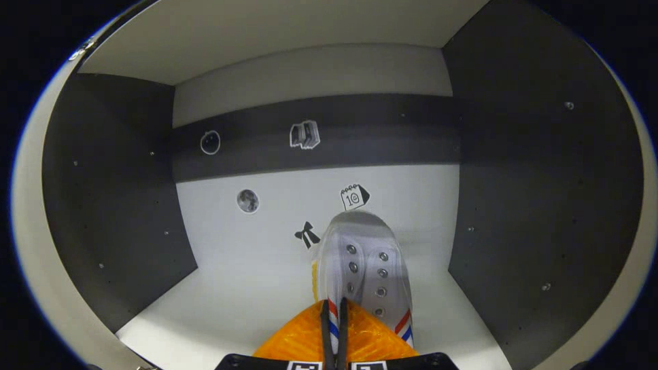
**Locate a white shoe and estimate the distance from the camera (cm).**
(363, 259), 15.0 cm

